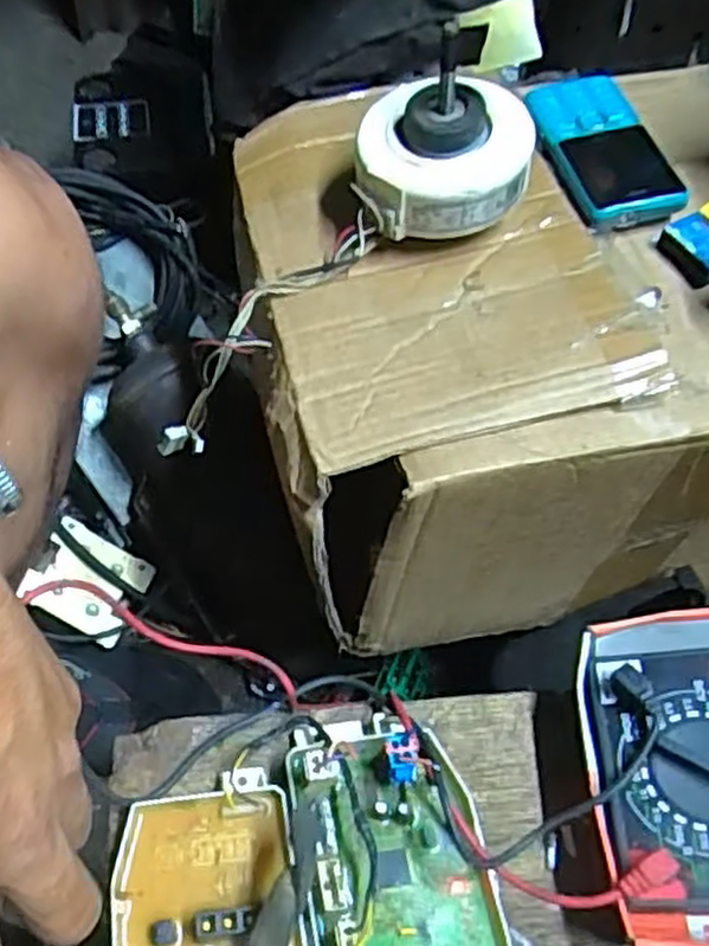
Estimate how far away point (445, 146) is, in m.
0.40
